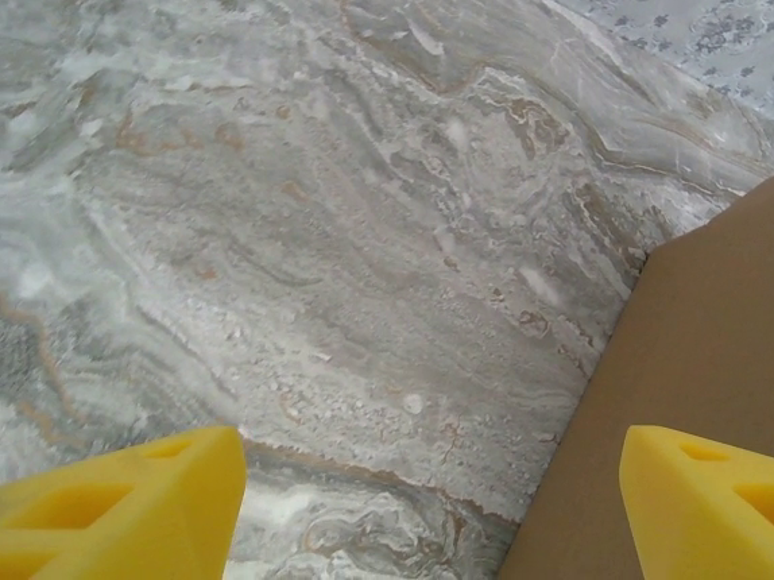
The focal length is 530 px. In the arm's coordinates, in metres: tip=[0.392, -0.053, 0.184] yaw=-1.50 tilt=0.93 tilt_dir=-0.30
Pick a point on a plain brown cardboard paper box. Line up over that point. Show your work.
Plain brown cardboard paper box: pixel (728, 351)
Where the gripper would land: (264, 469)
Gap right in the picture: about 0.183 m
Gap up in the picture: about 0.050 m
Picture right, in the arm's axes = (cos(yaw), sin(yaw)) = (cos(-1.50), sin(-1.50)) = (0.071, -0.997)
Picture up, in the arm's axes = (-sin(yaw), cos(yaw)) = (0.997, 0.071)
Move = gap right * picture right + gap up * picture up = 0.183 * (0.071, -0.997) + 0.050 * (0.997, 0.071) = (0.063, -0.179) m
New position = tip + move = (0.392, -0.053) + (0.063, -0.179) = (0.455, -0.232) m
Length of the move = sqrt(0.063^2 + (-0.179)^2) = 0.190 m
Lined up already (within 0.02 m)? 0.190 >= 0.02, so no
